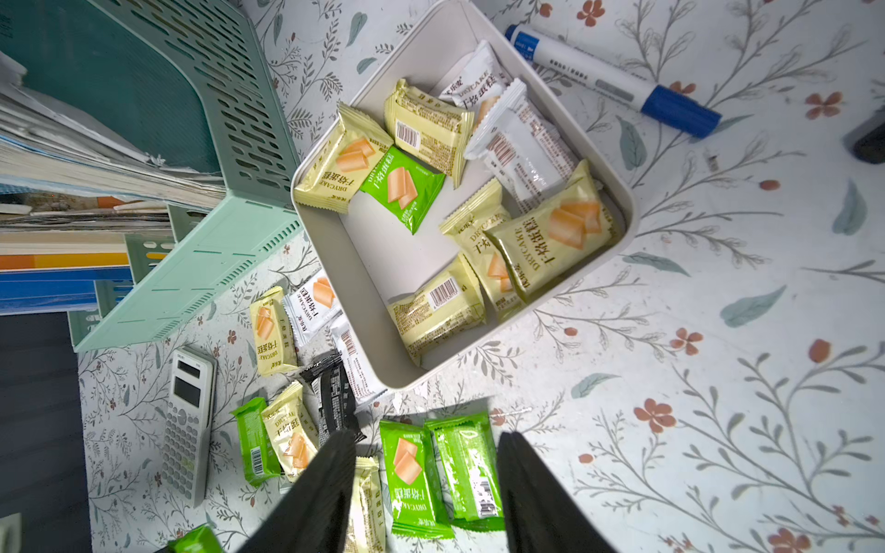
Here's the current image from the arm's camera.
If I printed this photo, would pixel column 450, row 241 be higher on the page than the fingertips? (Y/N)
Y
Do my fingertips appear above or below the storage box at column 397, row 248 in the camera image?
below
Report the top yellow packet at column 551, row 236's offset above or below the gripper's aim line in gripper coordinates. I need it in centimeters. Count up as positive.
2
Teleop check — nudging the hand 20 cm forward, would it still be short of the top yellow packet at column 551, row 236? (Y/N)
N
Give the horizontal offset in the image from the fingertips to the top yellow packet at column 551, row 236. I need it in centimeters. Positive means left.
-7
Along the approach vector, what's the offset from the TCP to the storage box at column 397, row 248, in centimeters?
19
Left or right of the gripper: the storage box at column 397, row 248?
left
